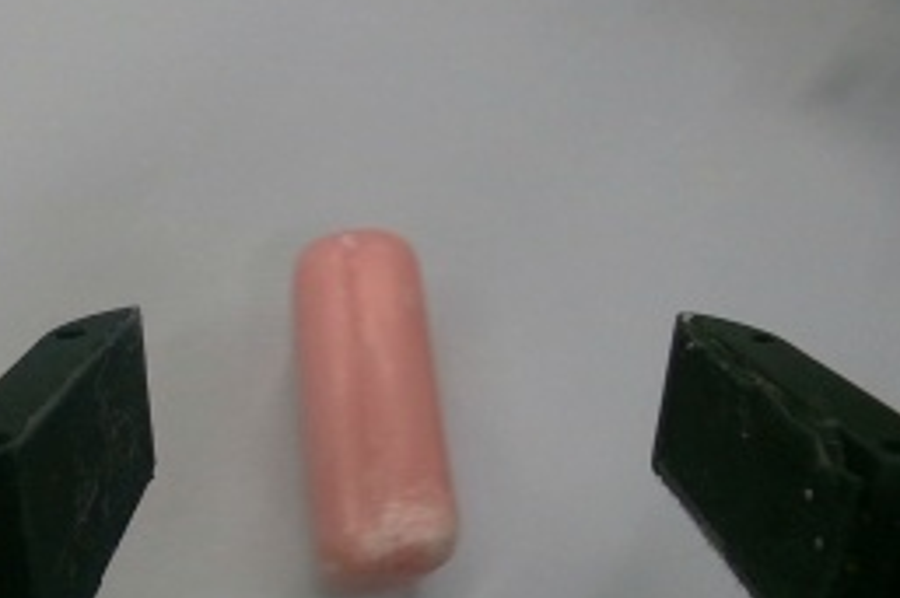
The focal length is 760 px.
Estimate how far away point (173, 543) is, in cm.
19.5
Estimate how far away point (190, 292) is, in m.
0.22
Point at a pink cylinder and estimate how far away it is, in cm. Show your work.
Location: (372, 407)
Edges: (348, 231), (392, 585)
Span in pixels = sqrt((392 - 348)**2 + (585 - 231)**2) = 357 px
Physical span ~ 7.7 cm
Depth = focal length * physical span / span in pixels = 760 * 7.7 / 357 = 16.4 cm
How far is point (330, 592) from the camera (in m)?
0.19
